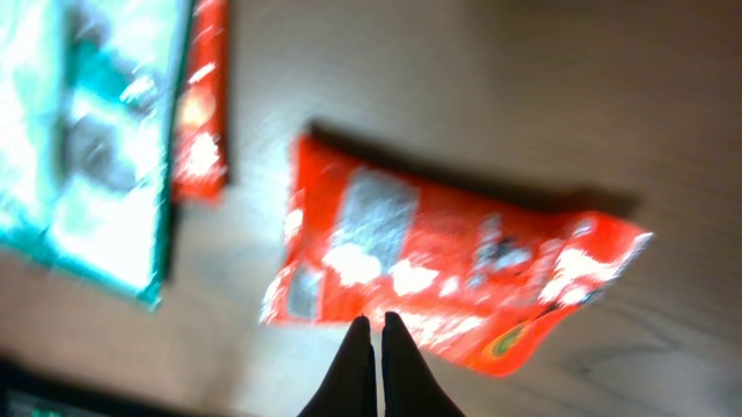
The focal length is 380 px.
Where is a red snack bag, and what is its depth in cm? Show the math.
Location: (408, 247)
Opposite edges: (287, 229), (580, 306)
Size in pixels = √((580 - 287)² + (306 - 229)²) = 303 px
True size ≈ 15.0 cm
Depth = focal length × true size / size in pixels = 380 × 15.0 / 303 = 18.8 cm
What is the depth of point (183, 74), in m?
0.162
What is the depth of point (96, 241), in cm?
21.1
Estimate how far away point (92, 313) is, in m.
0.265
